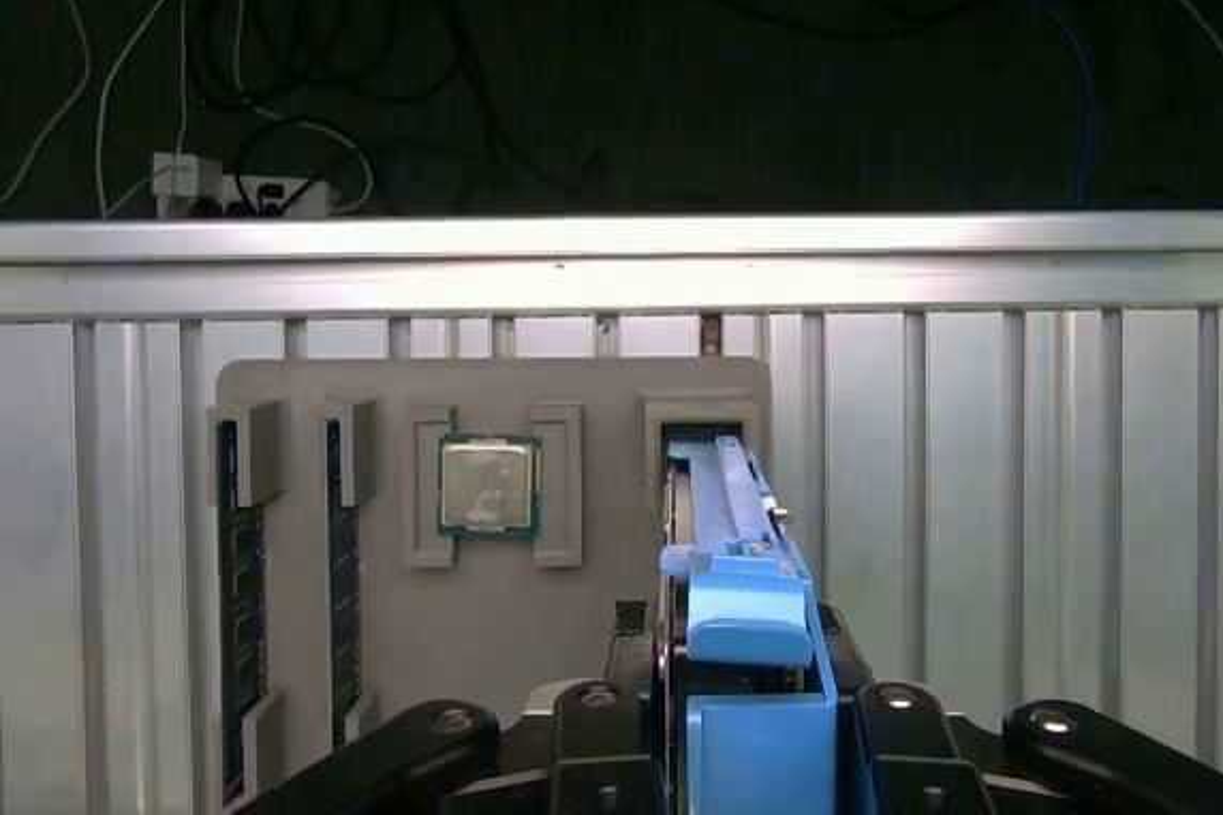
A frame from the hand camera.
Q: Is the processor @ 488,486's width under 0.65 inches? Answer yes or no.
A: No.
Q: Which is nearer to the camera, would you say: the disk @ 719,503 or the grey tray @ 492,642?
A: The disk.
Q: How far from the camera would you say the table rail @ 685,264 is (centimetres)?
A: Approx. 33.0 centimetres.
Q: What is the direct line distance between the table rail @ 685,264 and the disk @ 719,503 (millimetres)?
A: Approx. 155 millimetres.
